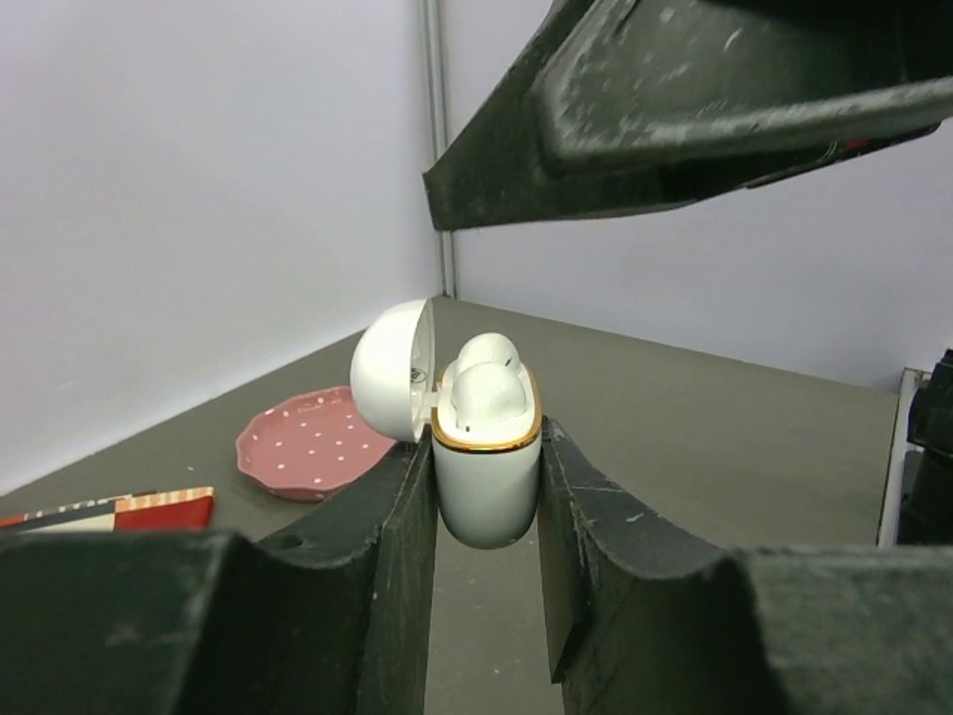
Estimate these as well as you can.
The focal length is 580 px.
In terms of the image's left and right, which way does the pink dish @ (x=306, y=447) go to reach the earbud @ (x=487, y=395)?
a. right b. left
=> a. right
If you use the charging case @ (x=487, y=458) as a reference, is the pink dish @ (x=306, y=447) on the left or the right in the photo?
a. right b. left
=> b. left
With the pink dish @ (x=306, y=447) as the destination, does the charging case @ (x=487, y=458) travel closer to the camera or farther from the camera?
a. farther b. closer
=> a. farther
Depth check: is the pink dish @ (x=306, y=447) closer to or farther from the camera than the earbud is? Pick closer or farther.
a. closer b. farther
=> b. farther
